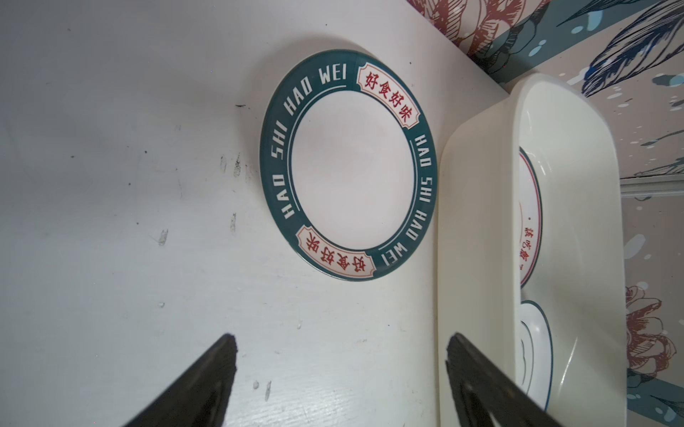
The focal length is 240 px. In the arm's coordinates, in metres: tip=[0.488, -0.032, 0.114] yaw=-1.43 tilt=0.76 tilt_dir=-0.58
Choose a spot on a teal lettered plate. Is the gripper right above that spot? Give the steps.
Teal lettered plate: pixel (347, 159)
Where the gripper would land: (267, 292)
Error right in the image: about 0.066 m
Error up in the image: about 0.100 m
Image right, in the arm's axes = (cos(yaw), sin(yaw)) = (cos(-1.43), sin(-1.43)) = (0.140, -0.990)
Image up, in the arm's axes = (-sin(yaw), cos(yaw)) = (0.990, 0.140)
Move = error right * image right + error up * image up = 0.066 * (0.140, -0.990) + 0.100 * (0.990, 0.140) = (0.108, -0.051) m
New position = tip + move = (0.488, -0.032) + (0.108, -0.051) = (0.596, -0.083) m
Distance to move = sqrt(0.108^2 + (-0.051)^2) = 0.119 m
Lined up (within 0.02 m)? 0.119 >= 0.02, so no
